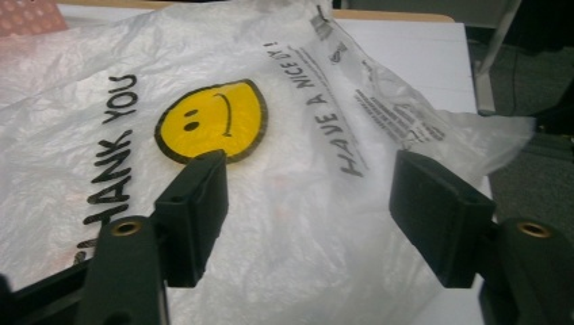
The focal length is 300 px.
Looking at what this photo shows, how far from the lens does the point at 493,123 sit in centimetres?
20.7

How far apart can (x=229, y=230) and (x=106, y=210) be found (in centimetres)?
8.1

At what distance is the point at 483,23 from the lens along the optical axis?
132.2 centimetres

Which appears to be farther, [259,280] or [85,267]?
[259,280]

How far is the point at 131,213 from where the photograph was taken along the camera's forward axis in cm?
17.7

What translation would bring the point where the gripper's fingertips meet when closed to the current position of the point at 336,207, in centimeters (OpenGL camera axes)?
(1.9, -1.9, -5.4)

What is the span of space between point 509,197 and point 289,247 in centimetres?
98.5

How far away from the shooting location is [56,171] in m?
0.209

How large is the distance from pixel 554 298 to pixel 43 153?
0.291 meters

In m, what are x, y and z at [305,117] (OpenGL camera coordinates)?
(0.014, 0.034, -0.223)

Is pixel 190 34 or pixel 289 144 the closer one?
pixel 289 144

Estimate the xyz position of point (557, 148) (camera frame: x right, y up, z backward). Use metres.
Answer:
(0.912, 0.047, -0.986)

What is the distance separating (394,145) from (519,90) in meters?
1.362

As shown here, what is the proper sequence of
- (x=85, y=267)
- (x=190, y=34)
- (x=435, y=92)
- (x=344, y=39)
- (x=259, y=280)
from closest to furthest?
1. (x=85, y=267)
2. (x=259, y=280)
3. (x=435, y=92)
4. (x=344, y=39)
5. (x=190, y=34)

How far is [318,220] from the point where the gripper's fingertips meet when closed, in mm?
57

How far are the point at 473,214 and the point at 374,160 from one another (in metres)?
0.118

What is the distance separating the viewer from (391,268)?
0.141 metres

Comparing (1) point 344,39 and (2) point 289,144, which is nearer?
(2) point 289,144

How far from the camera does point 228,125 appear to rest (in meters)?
0.222

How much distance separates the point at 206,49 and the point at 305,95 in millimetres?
147

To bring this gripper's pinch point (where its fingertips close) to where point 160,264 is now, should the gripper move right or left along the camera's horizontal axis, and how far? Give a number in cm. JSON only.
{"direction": "left", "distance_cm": 3.4}

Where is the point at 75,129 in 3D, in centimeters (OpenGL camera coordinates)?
(-17.6, 2.7, -24.4)

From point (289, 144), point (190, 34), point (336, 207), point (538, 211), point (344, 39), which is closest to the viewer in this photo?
point (336, 207)

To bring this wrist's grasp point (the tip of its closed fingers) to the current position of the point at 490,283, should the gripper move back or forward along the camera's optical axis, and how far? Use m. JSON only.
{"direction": "back", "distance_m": 0.048}

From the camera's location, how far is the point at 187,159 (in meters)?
0.200

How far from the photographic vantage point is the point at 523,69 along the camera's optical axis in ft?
4.220

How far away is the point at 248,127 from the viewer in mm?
219
